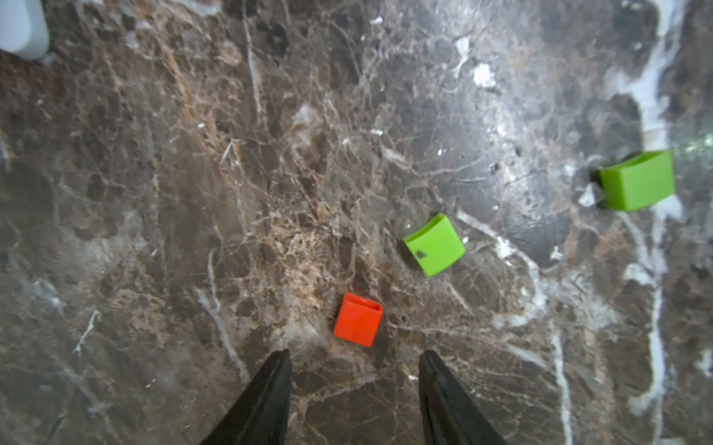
How should the TCP move, along its own three axes, to reach the red cap at pixel [357, 319]? [mm]
2 mm right, 6 mm up and 15 mm forward from the fingertips.
I'm aiming for the green cap at pixel [435, 245]: left or right from here?
My answer: right.
Determine the vertical component, in the gripper camera image, of the green cap at pixel [435, 245]'s offset from the gripper's pointing line. [mm]
37 mm up relative to the gripper axis.
